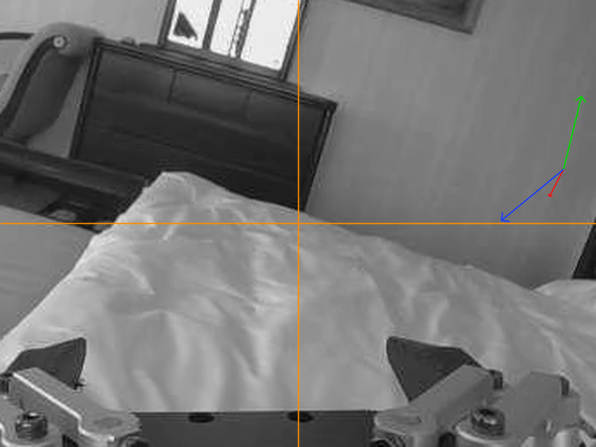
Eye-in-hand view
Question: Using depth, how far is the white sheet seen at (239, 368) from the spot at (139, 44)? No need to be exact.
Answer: 9 feet

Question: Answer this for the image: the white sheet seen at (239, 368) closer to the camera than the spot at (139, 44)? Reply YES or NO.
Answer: YES

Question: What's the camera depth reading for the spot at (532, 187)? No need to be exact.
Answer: 12 feet

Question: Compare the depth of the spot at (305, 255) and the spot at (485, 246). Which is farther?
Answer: the spot at (485, 246)

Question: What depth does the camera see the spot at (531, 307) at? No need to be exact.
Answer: 5 feet

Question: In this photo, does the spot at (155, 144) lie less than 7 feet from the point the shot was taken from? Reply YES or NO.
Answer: NO

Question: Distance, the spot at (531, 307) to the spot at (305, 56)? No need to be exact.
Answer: 7 feet

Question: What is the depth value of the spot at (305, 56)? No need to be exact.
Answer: 11 feet

